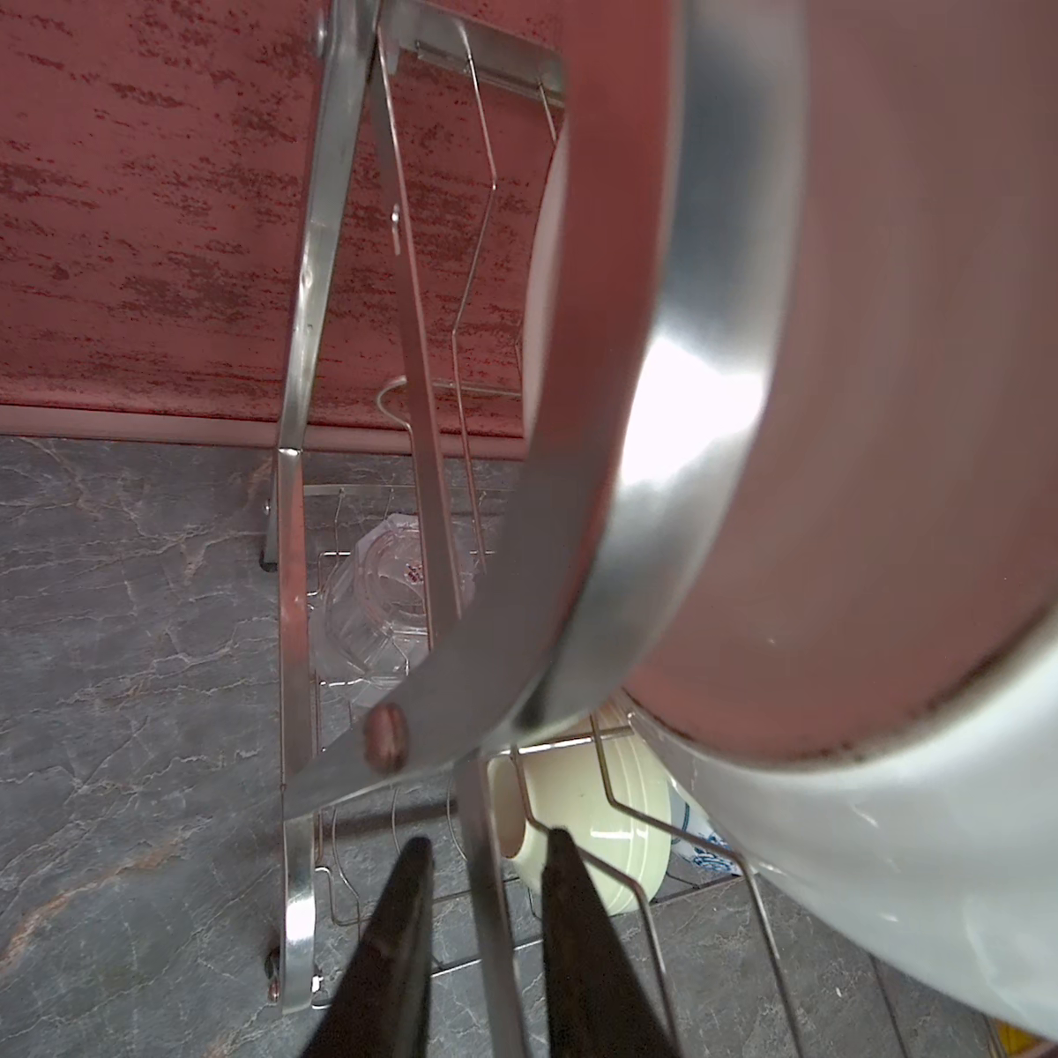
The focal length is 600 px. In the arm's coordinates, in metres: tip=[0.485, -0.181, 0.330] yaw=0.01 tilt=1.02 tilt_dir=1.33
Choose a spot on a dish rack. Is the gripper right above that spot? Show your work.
Dish rack: pixel (338, 843)
Going straight down, the gripper lands at: (481, 870)
Error right in the image ~ 0.032 m (as if seen from straight overhead; perspective puts the point's pixel left of the landing spot)
Error up in the image ~ 0.019 m
Image right, in the arm's axes = (cos(yaw), sin(yaw)) = (cos(0.01), sin(0.01)) = (1.000, 0.010)
Image up, in the arm's axes = (-sin(yaw), cos(yaw)) = (-0.010, 1.000)
Move = error right * image right + error up * image up = 0.032 * (1.000, 0.010) + 0.019 * (-0.010, 1.000) = (0.032, 0.019) m
New position = tip + move = (0.485, -0.181) + (0.032, 0.019) = (0.517, -0.162) m
Length of the move = sqrt(0.032**2 + 0.019**2) = 0.037 m
Lined up (within 0.02 m)? 0.037 >= 0.02, so no
